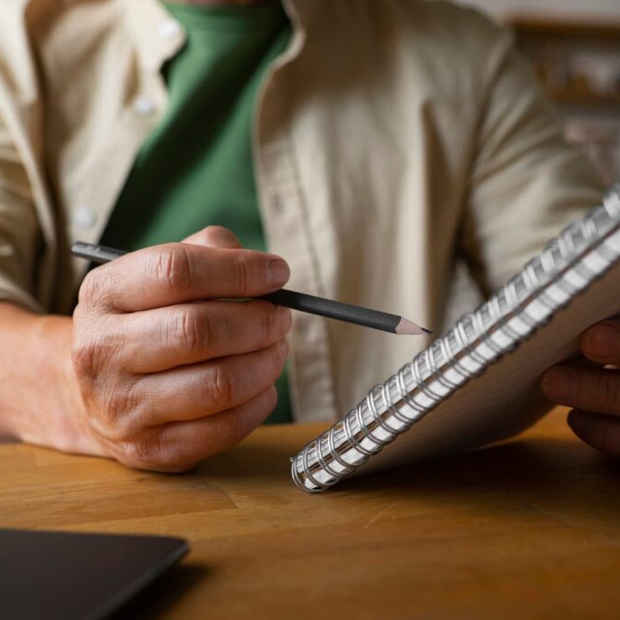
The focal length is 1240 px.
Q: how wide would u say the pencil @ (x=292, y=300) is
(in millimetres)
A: Looks like 7 mm.
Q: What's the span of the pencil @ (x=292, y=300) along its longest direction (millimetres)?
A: Roughly 170 mm at its longest.
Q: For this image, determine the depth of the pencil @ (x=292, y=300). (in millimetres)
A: About 576 mm from the camera.
